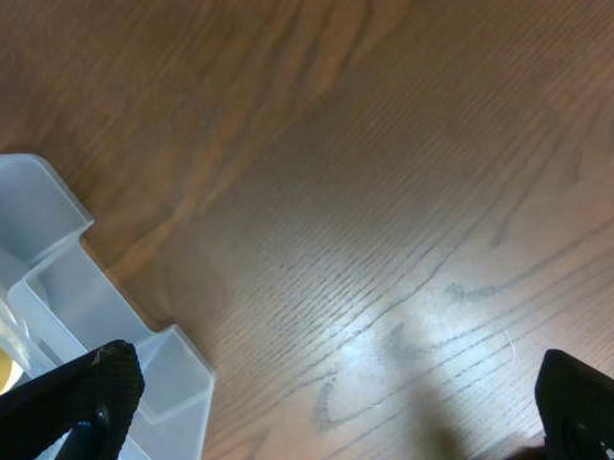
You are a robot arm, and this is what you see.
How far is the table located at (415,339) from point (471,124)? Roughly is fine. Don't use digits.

One hundred seventy-eight millimetres.

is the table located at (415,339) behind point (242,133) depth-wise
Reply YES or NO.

YES.

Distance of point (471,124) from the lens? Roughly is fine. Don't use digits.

Two hundred eighty-seven millimetres.

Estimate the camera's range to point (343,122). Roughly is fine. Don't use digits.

Two hundred ninety millimetres.

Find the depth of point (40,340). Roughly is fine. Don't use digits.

Two hundred seven millimetres.

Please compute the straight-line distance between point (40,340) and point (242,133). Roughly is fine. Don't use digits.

One hundred seventy-two millimetres.

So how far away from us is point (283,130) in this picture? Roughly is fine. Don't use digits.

Two hundred ninety-four millimetres.

